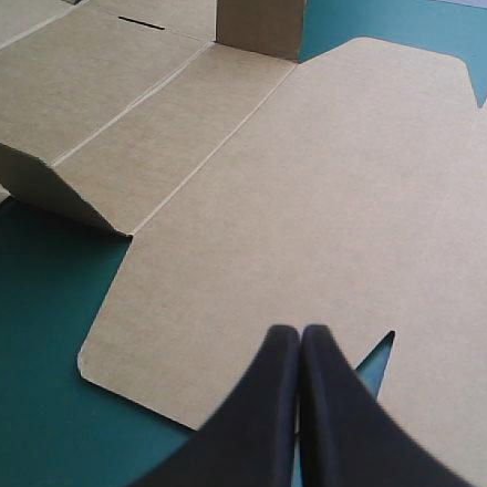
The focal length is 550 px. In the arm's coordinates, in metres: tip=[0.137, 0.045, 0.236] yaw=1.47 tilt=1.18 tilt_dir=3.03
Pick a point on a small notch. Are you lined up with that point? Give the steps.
Small notch: at (382, 349)
Going straight down, the gripper lands: below the picture
Gap right in the picture ≈ 0.057 m
Gap up in the picture ≈ 0.110 m
Picture right, in the arm's axes = (cos(yaw), sin(yaw)) = (cos(1.47), sin(1.47)) = (0.101, 0.995)
Picture up, in the arm's axes = (-sin(yaw), cos(yaw)) = (-0.995, 0.101)
Move = gap right × picture right + gap up × picture up = 0.057 × (0.101, 0.995) + 0.110 × (-0.995, 0.101) = (-0.104, 0.068) m
Goal = tip + move = (0.137, 0.045) + (-0.104, 0.068) = (0.033, 0.113) m
Length of the move = √((-0.104)² + 0.068²) = 0.124 m
Lined up (within 0.02 m)? 0.124 ≥ 0.02, so no
